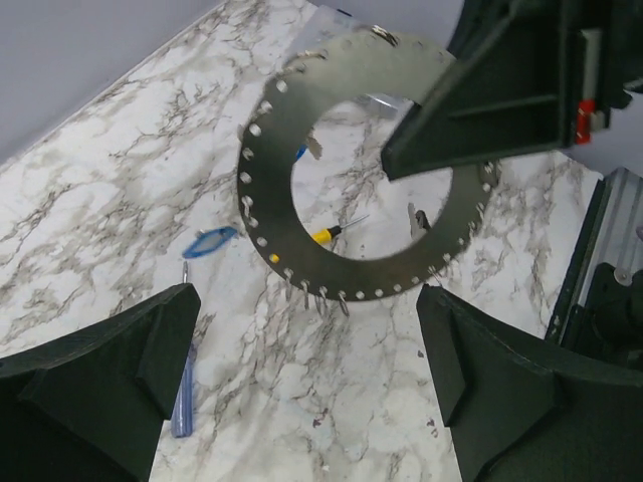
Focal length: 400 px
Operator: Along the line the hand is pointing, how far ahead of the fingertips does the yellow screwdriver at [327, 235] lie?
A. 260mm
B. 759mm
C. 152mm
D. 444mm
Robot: A. 260mm
